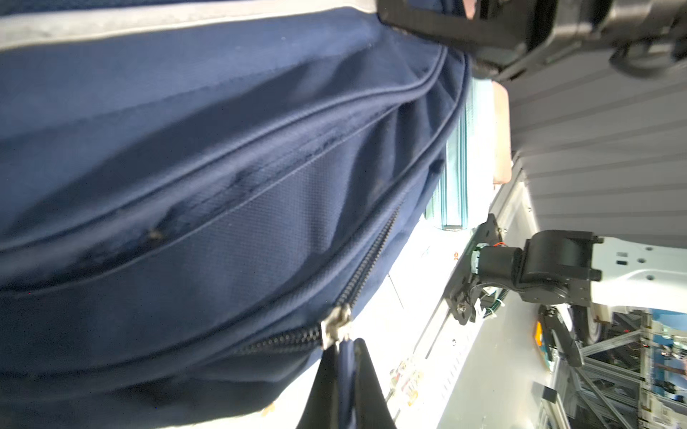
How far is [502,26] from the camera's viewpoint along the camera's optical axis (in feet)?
0.39

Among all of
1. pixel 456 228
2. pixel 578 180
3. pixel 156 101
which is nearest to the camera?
pixel 156 101

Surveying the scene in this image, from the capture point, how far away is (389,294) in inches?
11.49

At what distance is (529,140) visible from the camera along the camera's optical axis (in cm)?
53.6

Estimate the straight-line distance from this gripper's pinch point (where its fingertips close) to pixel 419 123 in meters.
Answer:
0.10

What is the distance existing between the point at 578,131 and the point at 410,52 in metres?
0.56

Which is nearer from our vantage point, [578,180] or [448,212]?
[448,212]

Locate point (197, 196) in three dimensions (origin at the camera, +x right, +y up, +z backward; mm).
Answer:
(-39, 5, -64)

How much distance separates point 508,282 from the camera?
13.86 inches

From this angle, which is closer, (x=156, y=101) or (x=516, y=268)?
(x=156, y=101)

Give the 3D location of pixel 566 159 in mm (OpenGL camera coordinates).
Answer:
(472, 110, -511)

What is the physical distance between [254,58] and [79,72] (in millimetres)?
41

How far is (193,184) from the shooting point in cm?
6.1

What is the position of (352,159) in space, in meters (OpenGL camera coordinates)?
(0.003, 0.019, -0.089)

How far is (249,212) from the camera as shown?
7.0 centimetres

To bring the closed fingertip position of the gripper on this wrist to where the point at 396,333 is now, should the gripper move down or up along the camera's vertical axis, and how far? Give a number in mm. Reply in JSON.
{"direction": "down", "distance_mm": 86}

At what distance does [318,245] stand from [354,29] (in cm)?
8.8

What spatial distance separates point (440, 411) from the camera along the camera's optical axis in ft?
1.12

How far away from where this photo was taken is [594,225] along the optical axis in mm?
553

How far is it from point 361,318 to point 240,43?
9.88 inches

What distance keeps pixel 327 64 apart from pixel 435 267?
1.047 feet

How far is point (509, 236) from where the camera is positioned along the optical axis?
51.4 cm

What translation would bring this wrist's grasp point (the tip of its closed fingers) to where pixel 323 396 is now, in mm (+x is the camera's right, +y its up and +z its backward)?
(-5, 4, 28)

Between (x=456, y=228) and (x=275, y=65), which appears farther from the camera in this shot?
(x=456, y=228)

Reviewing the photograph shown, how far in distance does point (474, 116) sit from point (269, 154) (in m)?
0.33

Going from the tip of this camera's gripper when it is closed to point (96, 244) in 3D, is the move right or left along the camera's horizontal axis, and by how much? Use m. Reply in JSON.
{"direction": "left", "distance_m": 0.058}

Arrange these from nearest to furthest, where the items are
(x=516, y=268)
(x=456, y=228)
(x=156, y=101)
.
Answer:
(x=156, y=101)
(x=456, y=228)
(x=516, y=268)
